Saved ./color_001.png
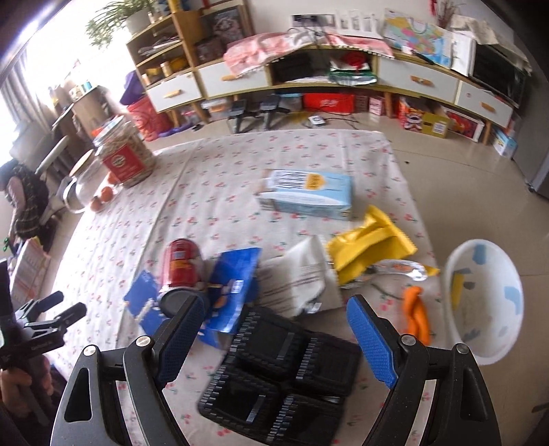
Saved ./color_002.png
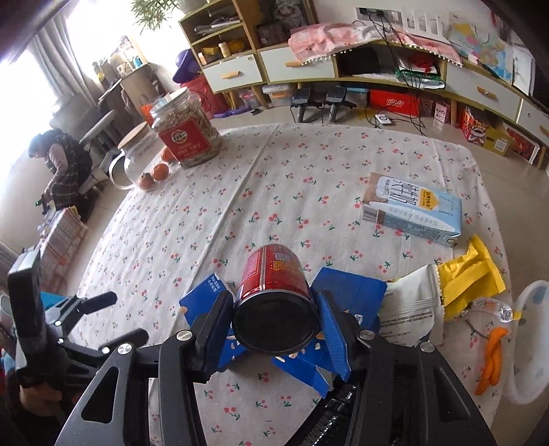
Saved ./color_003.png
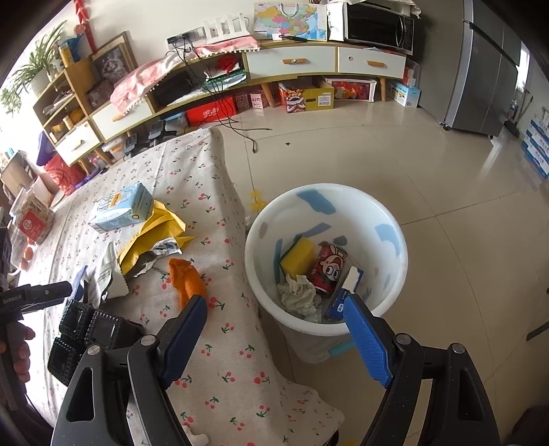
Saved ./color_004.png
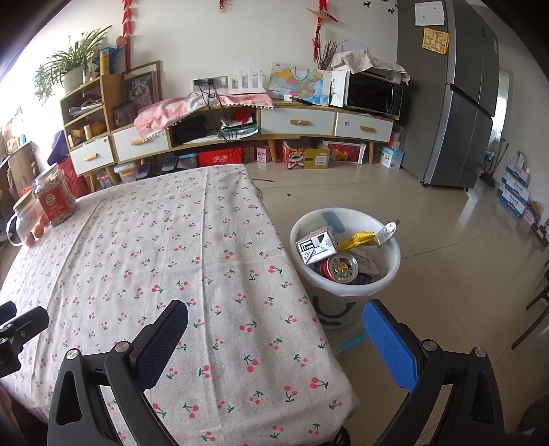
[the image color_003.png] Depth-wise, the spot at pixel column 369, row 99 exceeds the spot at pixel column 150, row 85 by 341 mm.
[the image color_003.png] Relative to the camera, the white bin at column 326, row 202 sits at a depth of 288 mm.
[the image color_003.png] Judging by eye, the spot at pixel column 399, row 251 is 209 mm from the camera.
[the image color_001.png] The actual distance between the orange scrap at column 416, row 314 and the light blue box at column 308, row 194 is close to 178 mm.
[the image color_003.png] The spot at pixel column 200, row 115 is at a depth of 990 mm.
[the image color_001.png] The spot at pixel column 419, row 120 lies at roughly 768 mm from the camera.
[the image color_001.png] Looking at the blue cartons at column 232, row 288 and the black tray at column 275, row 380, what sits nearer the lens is the black tray.
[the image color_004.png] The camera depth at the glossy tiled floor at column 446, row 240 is 808 mm.
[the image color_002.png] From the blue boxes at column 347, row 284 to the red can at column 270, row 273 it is 84 mm.
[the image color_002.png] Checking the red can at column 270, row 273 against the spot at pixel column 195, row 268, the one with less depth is the red can at column 270, row 273.
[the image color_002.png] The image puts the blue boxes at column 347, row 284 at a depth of 167 mm.
